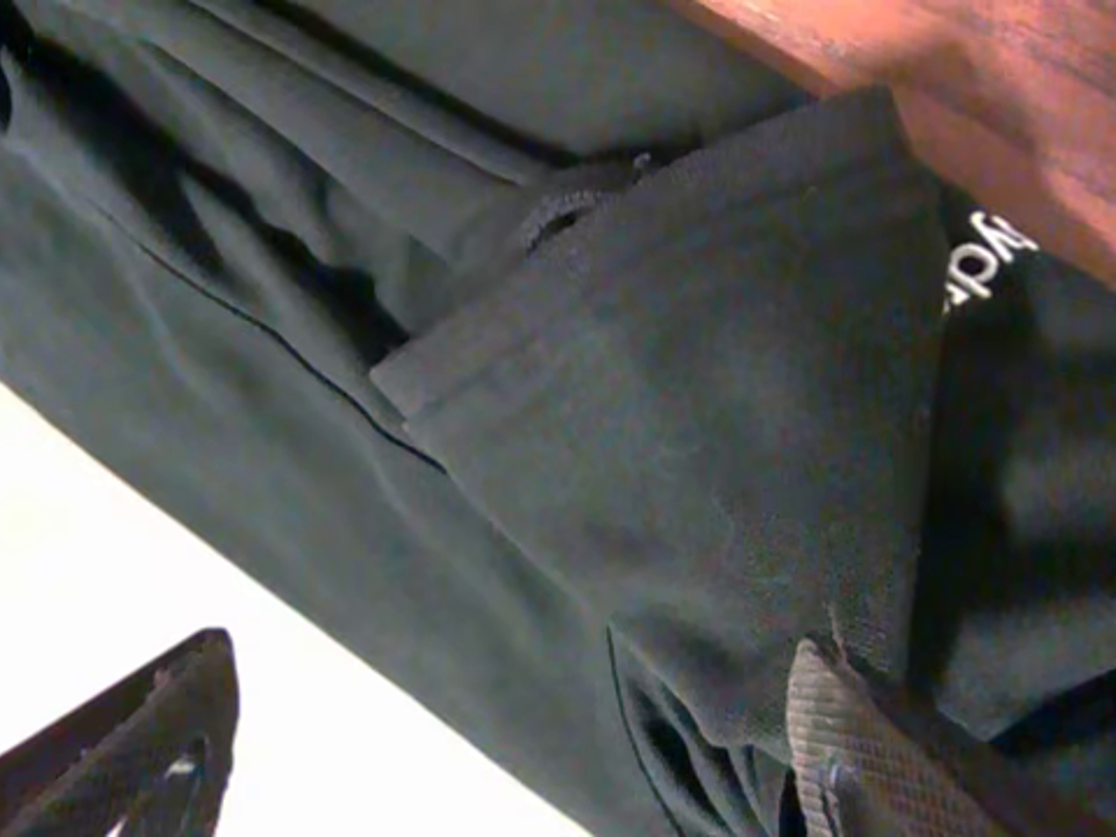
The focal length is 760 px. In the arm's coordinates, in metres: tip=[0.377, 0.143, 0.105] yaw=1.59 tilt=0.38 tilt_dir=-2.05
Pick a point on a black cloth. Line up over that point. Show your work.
Black cloth: pixel (710, 442)
Where the gripper would land: (625, 504)
Error right in the picture: about 0.016 m
Error up in the picture: about 0.015 m
Picture right, in the arm's axes = (cos(yaw), sin(yaw)) = (cos(1.59), sin(1.59)) = (-0.019, 1.000)
Picture up, in the arm's axes = (-sin(yaw), cos(yaw)) = (-1.000, -0.019)
Move = error right * picture right + error up * picture up = 0.016 * (-0.019, 1.000) + 0.015 * (-1.000, -0.019) = (-0.015, 0.016) m
New position = tip + move = (0.377, 0.143) + (-0.015, 0.016) = (0.362, 0.159) m
Distance to move = sqrt((-0.015)^2 + 0.016^2) = 0.022 m
Lined up before the move (within 0.02 m)? 0.022 >= 0.02, so no
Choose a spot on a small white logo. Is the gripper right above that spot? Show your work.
Small white logo: pixel (982, 252)
Where the gripper would land: (625, 504)
Error right in the picture: about 0.066 m
Error up in the picture: about 0.052 m
Picture right, in the arm's axes = (cos(yaw), sin(yaw)) = (cos(1.59), sin(1.59)) = (-0.019, 1.000)
Picture up, in the arm's axes = (-sin(yaw), cos(yaw)) = (-1.000, -0.019)
Move = error right * picture right + error up * picture up = 0.066 * (-0.019, 1.000) + 0.052 * (-1.000, -0.019) = (-0.053, 0.065) m
New position = tip + move = (0.377, 0.143) + (-0.053, 0.065) = (0.324, 0.208) m
Distance to move = sqrt((-0.053)^2 + 0.065^2) = 0.084 m
Lined up (within 0.02 m)? 0.084 >= 0.02, so no
